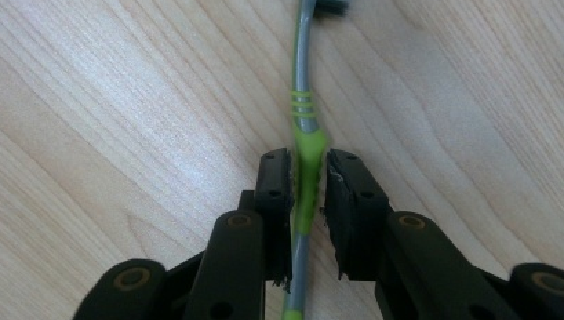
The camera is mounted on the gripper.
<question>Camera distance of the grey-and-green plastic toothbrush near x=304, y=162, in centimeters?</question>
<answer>9.2</answer>
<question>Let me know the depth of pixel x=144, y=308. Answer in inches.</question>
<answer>2.0</answer>
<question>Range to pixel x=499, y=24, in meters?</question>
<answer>0.108</answer>
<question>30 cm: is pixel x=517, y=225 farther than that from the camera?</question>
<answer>No.</answer>
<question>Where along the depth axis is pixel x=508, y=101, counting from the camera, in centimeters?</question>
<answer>11.4</answer>
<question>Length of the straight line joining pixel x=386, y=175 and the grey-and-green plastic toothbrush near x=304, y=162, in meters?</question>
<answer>0.043</answer>
